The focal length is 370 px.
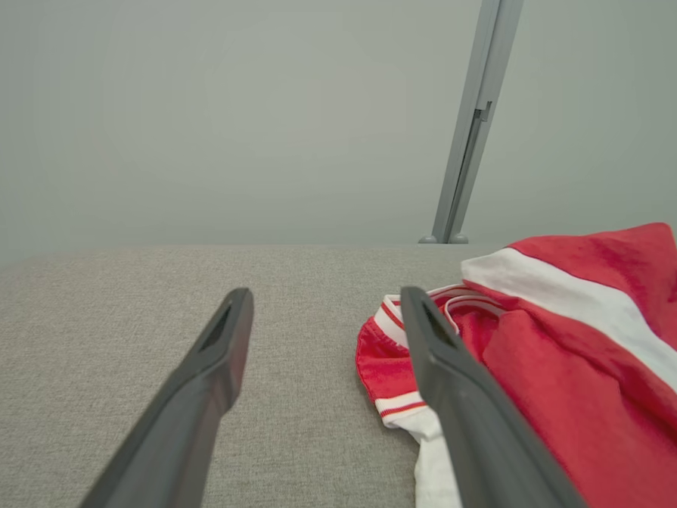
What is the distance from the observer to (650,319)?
21.1cm

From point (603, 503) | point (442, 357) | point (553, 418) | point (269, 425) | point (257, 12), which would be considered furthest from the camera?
point (257, 12)

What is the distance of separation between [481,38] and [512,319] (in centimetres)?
57.6

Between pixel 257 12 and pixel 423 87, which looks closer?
pixel 257 12

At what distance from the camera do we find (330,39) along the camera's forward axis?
1.943 feet

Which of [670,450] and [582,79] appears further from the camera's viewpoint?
[582,79]

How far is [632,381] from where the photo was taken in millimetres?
183

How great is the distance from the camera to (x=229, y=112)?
62.5cm

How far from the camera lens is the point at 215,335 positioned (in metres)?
0.085

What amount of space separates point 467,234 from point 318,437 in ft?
2.218

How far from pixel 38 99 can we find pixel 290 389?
0.652 m

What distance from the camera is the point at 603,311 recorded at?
20.3cm

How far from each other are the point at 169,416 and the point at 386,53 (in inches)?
25.97

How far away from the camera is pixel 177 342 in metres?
0.275

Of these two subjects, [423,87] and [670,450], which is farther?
[423,87]

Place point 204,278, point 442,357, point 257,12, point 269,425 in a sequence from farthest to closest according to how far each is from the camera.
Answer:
point 257,12, point 204,278, point 269,425, point 442,357

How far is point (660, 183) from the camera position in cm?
78.7

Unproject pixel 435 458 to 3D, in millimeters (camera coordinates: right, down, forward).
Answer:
(51, 108, 190)

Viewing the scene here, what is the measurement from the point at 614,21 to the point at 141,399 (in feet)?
2.847

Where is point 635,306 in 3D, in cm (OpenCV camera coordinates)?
(17.0, 3.0, 20.7)

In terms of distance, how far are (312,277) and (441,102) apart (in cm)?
45.6

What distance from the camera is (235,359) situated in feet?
0.271

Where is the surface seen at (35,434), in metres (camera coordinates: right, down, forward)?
(-0.180, 0.106, 0.206)
